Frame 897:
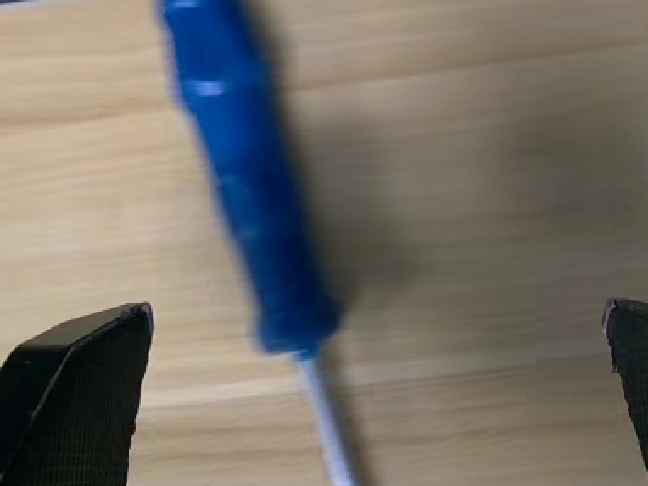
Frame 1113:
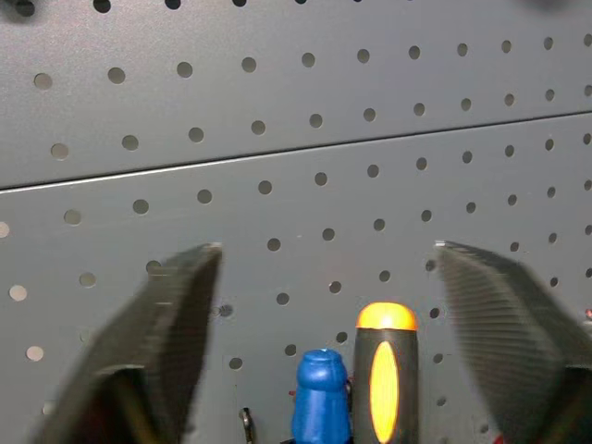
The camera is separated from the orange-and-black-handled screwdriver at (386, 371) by 134 mm.
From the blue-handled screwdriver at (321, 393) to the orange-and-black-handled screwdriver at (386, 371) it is 31 mm.
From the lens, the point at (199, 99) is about 171 mm away.
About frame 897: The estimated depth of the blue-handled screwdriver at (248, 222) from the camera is 147 mm.
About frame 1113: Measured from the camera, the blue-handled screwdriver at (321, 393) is 150 mm away.
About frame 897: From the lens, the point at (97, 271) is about 162 mm away.
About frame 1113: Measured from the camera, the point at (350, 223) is 196 mm away.
